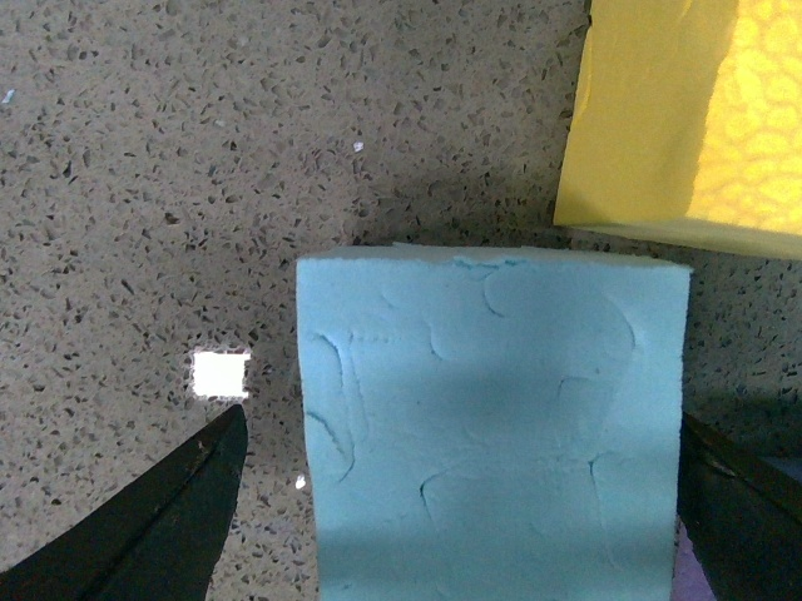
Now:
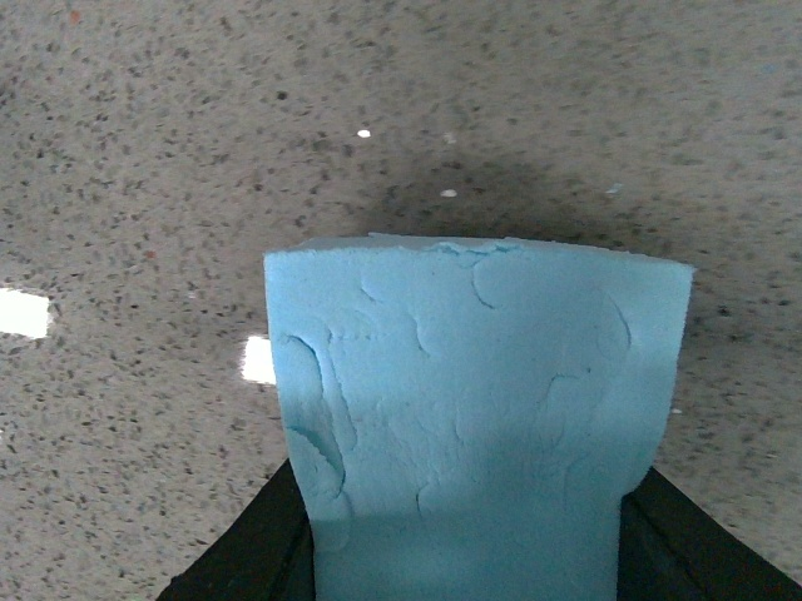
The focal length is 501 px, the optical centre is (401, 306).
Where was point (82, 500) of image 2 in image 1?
out of view
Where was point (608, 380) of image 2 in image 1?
moved
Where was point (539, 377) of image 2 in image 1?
moved
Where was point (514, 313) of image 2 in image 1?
moved
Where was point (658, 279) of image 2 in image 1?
moved
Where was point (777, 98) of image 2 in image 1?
out of view
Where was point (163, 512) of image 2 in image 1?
out of view
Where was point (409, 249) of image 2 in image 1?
moved
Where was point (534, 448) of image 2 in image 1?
moved
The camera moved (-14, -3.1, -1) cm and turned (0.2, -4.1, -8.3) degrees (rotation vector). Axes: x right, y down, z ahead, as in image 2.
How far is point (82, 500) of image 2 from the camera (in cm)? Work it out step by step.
In image 1: out of view, so can't triangulate
Estimated depth: about 16.1 cm
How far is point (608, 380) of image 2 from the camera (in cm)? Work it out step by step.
In image 1: it moved, so can't triangulate
Estimated depth: about 6.9 cm
